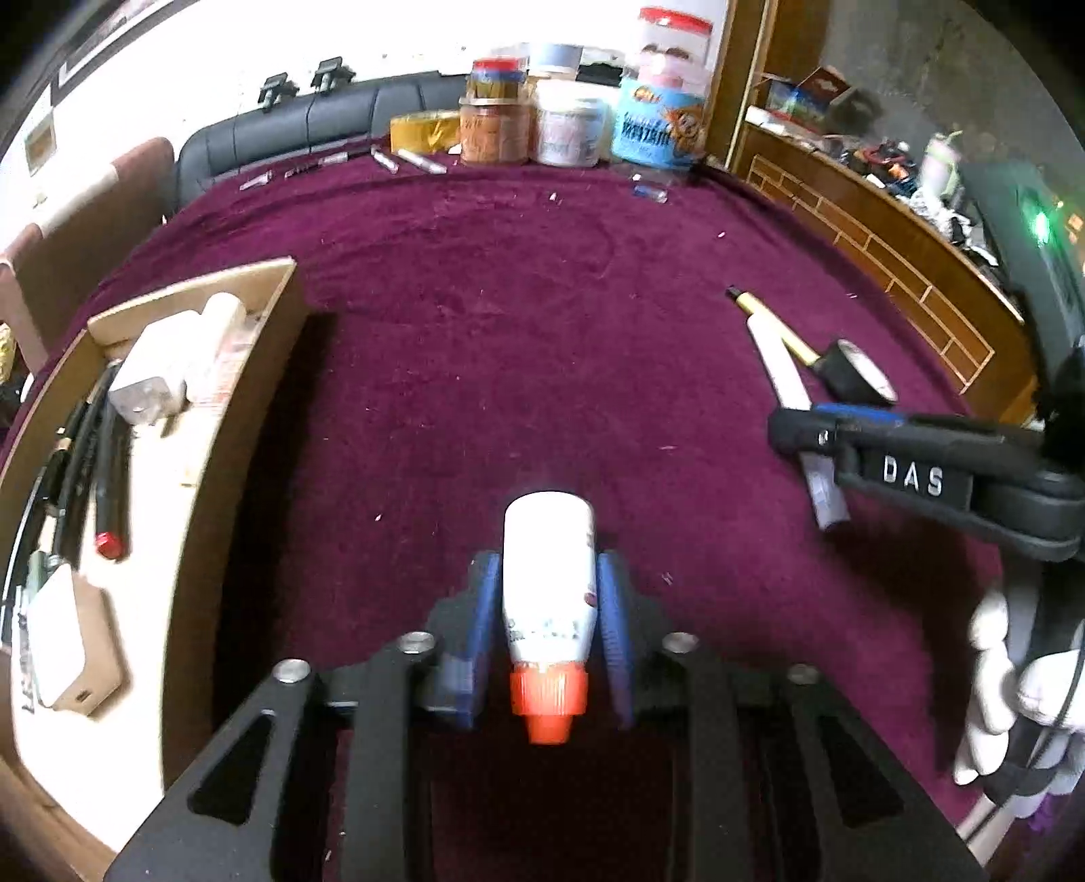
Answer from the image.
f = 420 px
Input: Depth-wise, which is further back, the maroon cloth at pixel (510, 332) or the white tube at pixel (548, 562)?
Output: maroon cloth
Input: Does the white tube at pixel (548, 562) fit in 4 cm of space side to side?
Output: Yes.
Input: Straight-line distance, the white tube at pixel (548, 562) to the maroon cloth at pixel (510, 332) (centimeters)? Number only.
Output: 12.8
